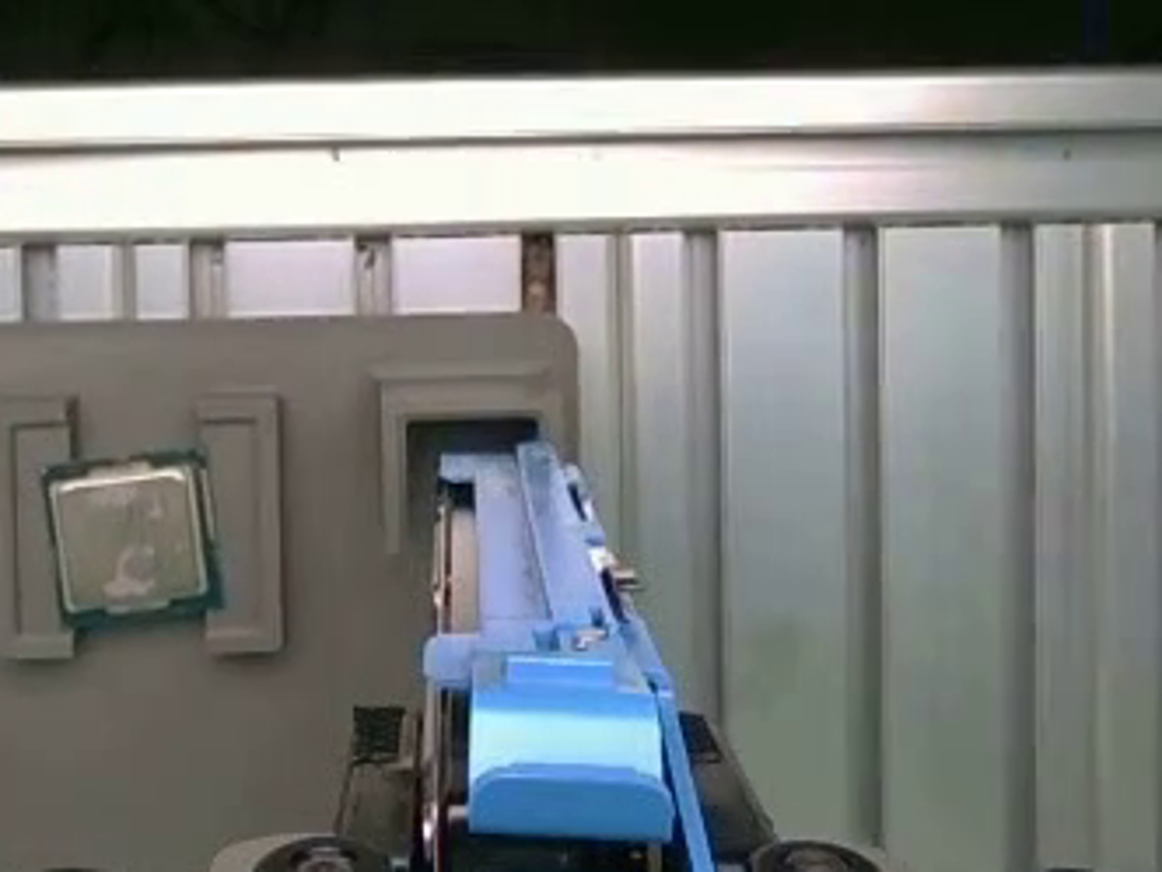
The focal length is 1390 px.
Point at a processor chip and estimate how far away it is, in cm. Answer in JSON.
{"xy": [127, 516], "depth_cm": 31.2}
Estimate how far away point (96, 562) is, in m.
0.313
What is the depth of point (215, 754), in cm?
32.6
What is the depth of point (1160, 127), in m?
0.345
